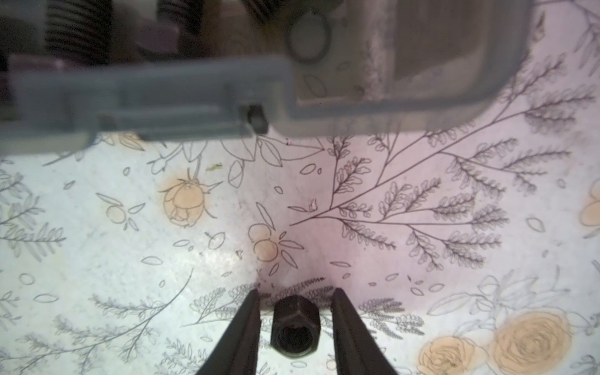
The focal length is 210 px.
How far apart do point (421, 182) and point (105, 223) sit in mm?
132

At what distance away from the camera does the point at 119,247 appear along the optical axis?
9.2cm

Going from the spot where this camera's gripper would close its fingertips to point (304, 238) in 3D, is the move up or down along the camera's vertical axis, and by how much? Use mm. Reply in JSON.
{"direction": "up", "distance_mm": 28}

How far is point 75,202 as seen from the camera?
0.09 metres

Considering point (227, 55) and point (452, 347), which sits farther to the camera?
point (452, 347)

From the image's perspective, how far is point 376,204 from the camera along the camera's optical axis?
3.42 inches

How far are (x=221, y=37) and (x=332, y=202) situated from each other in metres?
0.07

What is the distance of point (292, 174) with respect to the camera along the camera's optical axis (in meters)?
0.08

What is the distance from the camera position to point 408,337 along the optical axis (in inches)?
4.03

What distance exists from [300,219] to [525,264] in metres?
0.10

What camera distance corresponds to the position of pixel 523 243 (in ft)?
0.30

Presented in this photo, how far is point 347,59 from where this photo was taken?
0.07 metres

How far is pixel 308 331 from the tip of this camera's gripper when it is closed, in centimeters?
1.2

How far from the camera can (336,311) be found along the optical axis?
8.3 centimetres

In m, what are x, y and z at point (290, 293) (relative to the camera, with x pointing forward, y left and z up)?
(0.096, 0.003, -0.047)

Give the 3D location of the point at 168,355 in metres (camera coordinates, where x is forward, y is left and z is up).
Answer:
(0.105, 0.064, -0.081)

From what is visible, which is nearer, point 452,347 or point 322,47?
point 322,47

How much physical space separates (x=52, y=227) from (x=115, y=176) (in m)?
0.04

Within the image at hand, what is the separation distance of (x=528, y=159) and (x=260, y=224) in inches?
4.30

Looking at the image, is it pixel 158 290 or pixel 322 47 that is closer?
pixel 322 47

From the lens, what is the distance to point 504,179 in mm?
84

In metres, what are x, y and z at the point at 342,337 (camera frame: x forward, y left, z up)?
(0.073, -0.016, -0.051)

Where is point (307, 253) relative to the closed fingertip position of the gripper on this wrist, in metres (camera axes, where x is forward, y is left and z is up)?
(-0.002, -0.006, 0.021)

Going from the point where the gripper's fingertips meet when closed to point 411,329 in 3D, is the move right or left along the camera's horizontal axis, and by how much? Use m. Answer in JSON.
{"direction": "right", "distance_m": 0.056}
